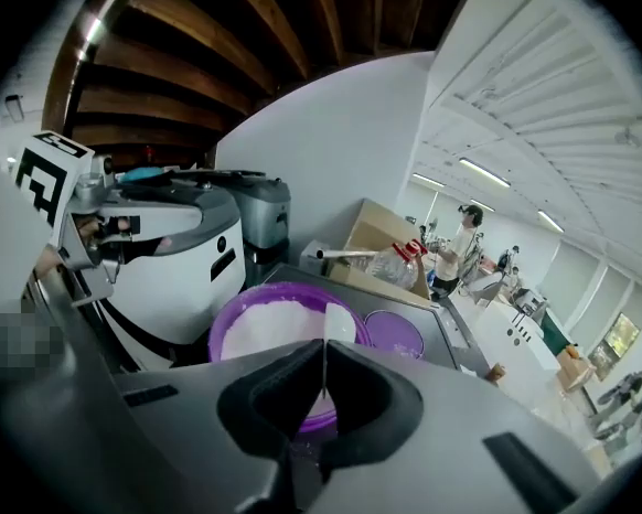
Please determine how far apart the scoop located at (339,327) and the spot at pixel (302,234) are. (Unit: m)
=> I get 1.418 m.
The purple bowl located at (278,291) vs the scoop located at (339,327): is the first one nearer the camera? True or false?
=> false
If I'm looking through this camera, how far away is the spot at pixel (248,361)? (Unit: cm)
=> Roughly 7.3 cm from the viewpoint.
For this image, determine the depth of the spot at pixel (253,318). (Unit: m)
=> That's 0.199 m.
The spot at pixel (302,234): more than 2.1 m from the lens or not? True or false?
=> false
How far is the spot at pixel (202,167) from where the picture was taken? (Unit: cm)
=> The spot at pixel (202,167) sits about 137.2 cm away.
